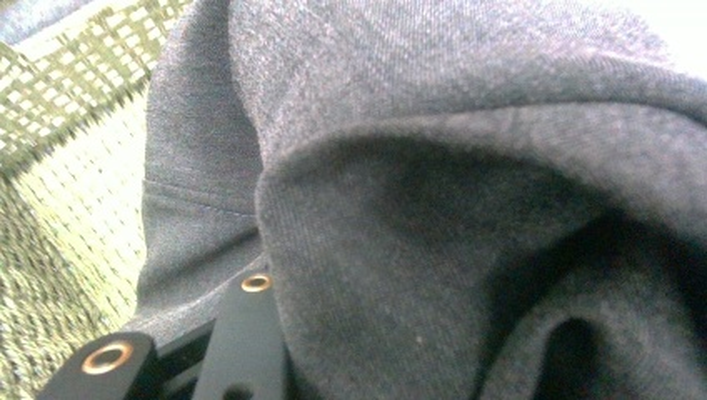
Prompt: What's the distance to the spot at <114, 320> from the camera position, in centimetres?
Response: 25

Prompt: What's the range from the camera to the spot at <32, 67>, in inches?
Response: 9

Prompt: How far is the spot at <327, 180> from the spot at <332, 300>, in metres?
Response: 0.02

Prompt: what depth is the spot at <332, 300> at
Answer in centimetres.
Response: 6

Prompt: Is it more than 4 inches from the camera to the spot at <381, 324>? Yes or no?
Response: No

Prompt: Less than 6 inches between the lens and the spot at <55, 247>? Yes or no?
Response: No

